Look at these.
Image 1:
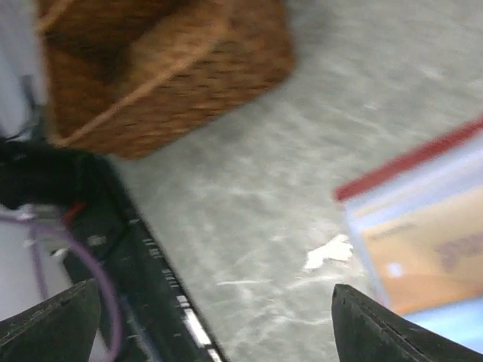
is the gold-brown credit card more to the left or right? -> right
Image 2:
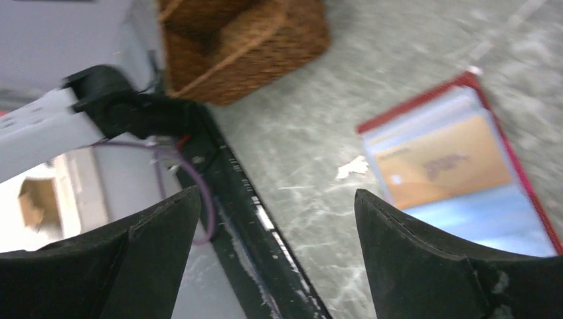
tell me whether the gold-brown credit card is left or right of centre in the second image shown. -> right
